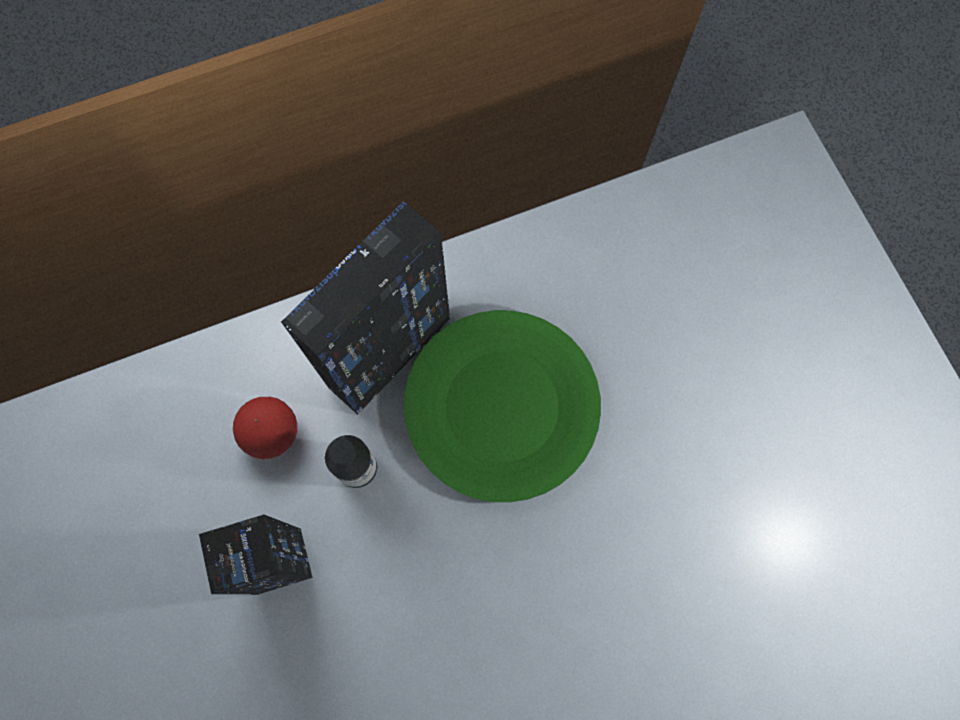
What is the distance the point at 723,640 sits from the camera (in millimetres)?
1053

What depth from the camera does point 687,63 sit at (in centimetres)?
229.5

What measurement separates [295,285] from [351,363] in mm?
965

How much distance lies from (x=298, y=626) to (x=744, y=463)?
0.63 meters

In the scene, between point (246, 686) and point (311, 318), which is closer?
point (311, 318)

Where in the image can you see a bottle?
(351, 461)

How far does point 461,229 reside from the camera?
193.6 cm

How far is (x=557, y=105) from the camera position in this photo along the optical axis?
1582 millimetres

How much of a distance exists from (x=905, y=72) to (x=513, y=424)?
1.85 meters

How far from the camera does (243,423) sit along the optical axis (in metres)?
1.06

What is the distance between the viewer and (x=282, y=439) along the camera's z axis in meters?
1.06

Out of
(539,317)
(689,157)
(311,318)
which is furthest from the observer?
(689,157)

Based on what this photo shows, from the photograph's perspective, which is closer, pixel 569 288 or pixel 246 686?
pixel 246 686

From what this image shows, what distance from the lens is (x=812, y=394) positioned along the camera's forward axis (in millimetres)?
1144

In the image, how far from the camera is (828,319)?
1175 millimetres

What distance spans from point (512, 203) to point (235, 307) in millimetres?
677

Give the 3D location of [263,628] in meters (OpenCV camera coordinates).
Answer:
(-0.279, 0.346, 1.057)

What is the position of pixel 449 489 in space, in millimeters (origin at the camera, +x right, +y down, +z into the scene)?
(-41, 175, 1107)
